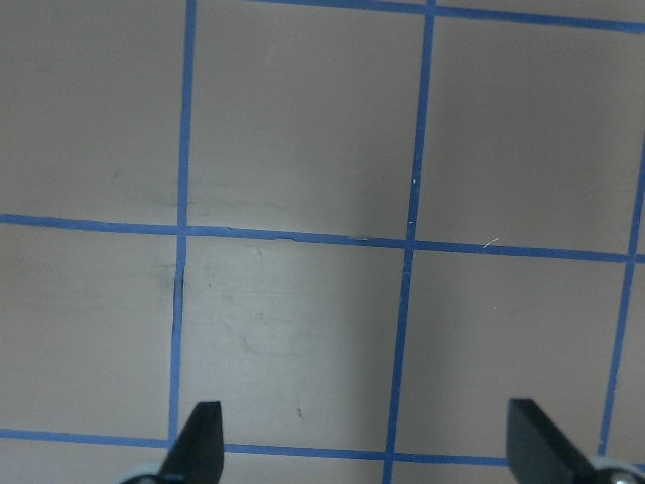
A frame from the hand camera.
<question>Let me know the depth of the spot at pixel (617, 177). I need it in centimetres.</question>
<answer>~49.4 cm.</answer>
<question>Along the viewing direction, how far away is the spot at pixel (157, 61) in centimetres?</question>
<answer>~47.0 cm.</answer>
<question>How far from the camera would you say the spot at pixel (388, 173) is in centimetres?</question>
<answer>~48.8 cm.</answer>
<question>how far is it the spot at pixel (189, 259) to the spot at pixel (394, 19)
I need it in centimetres.</question>
<answer>~32.5 cm.</answer>
<question>Find the distance between the spot at pixel (189, 259) and the camera. I need it in centimetres.</question>
<answer>~49.3 cm.</answer>
